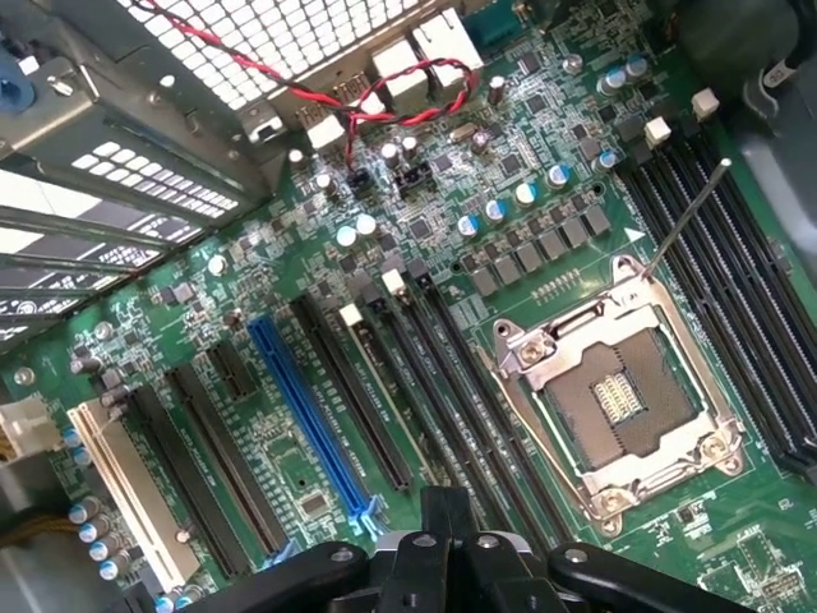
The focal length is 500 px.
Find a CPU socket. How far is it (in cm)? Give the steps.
Pixel: (633, 418)
Edge pixels: (571, 311), (666, 489)
Apparent size = sqrt((666 - 571)^2 + (489 - 311)^2) = 202 px
Real size: about 8.3 cm
Depth = focal length * real size / apparent size = 500 * 8.3 / 202 = 20.5 cm
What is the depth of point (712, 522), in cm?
20.9
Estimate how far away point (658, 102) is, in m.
0.202
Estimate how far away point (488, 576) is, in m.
0.085
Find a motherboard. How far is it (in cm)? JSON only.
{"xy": [435, 316], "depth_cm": 20.7}
